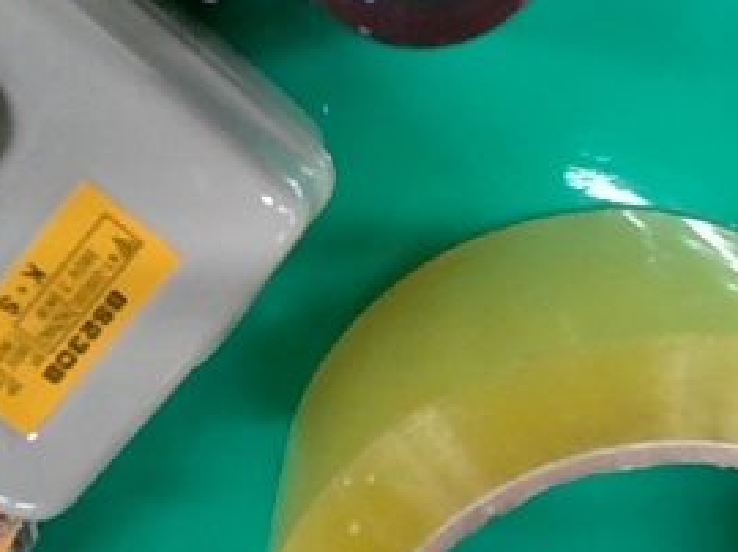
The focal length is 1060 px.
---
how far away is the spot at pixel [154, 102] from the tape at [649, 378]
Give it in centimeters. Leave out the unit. 6.2
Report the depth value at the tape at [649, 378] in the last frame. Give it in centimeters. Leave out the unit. 11.6
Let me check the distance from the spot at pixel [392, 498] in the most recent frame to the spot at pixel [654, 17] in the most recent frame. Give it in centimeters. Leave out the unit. 8.5
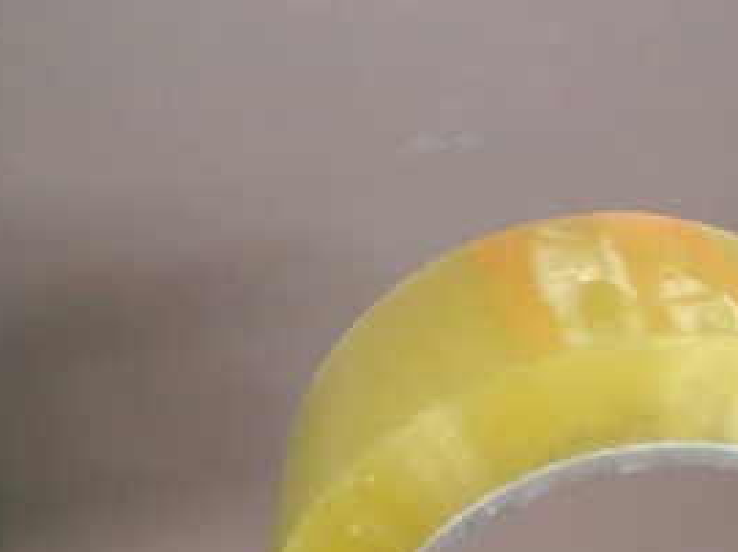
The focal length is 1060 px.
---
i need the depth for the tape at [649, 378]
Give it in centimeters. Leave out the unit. 12.0
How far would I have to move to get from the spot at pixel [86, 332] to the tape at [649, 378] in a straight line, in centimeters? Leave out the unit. 39.3
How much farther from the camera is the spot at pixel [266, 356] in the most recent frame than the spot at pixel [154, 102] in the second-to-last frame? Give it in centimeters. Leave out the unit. 38.6
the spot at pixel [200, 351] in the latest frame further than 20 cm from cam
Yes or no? Yes
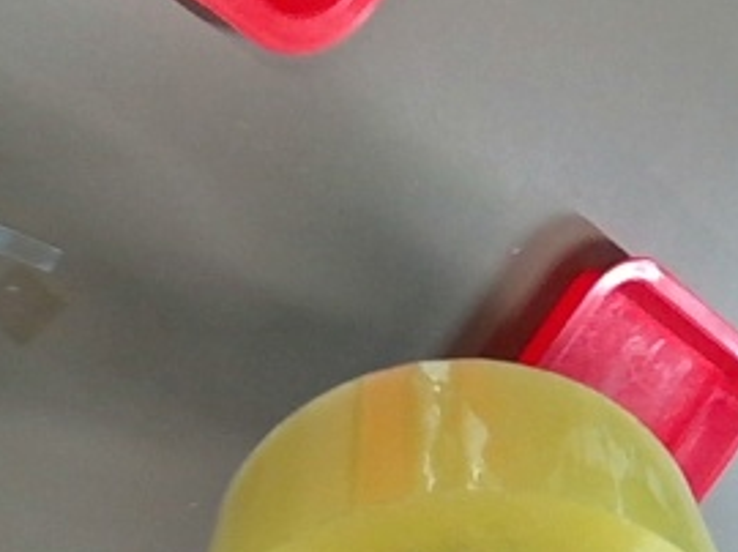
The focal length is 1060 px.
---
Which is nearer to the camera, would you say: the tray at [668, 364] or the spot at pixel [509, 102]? spot at pixel [509, 102]
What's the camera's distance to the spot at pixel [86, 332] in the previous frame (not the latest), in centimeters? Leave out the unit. 47.8
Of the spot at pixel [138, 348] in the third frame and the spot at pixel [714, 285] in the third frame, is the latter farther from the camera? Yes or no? Yes
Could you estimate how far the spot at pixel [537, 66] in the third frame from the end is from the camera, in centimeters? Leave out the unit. 16.1
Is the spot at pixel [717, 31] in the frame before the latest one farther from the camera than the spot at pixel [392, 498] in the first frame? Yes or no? Yes
